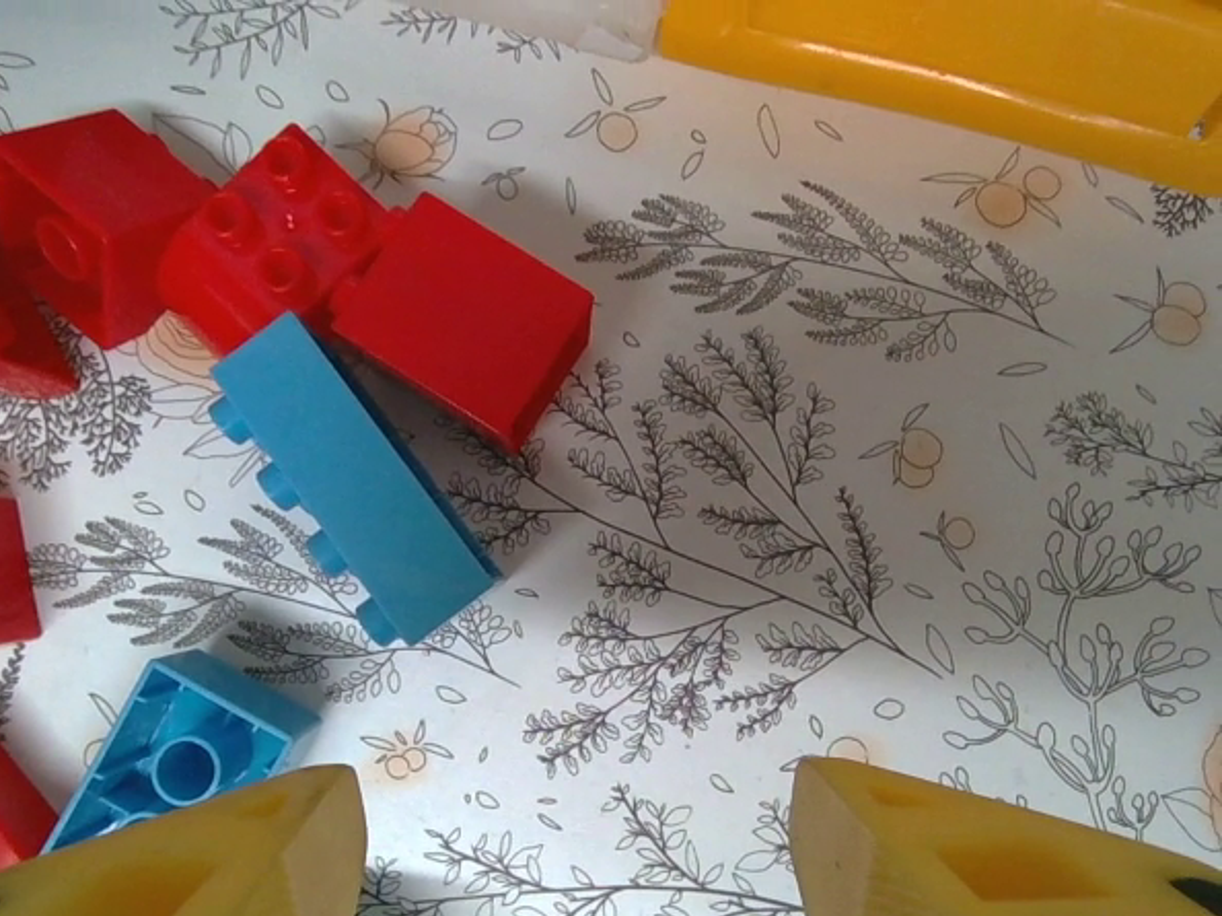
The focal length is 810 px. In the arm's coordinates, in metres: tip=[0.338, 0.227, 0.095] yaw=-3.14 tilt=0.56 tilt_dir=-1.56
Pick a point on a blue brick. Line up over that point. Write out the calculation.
Blue brick: pixel (342, 464)
Spot straight below the gripper: (578, 705)
Gap right in the picture ~ -0.042 m
Gap up in the picture ~ 0.047 m
Picture right, in the arm's axes = (cos(yaw), sin(yaw)) = (cos(-3.14), sin(-3.14)) = (-1.000, -0.002)
Picture up, in the arm's axes = (-sin(yaw), cos(yaw)) = (0.002, -1.000)
Move = gap right * picture right + gap up * picture up = -0.042 * (-1.000, -0.002) + 0.047 * (0.002, -1.000) = (0.042, -0.047) m
Target = tip + move = (0.338, 0.227) + (0.042, -0.047) = (0.380, 0.180) m
Distance to move = sqrt(0.042**2 + (-0.047)**2) = 0.063 m
Lined up before moving (within 0.02 m)? 0.063 >= 0.02, so no
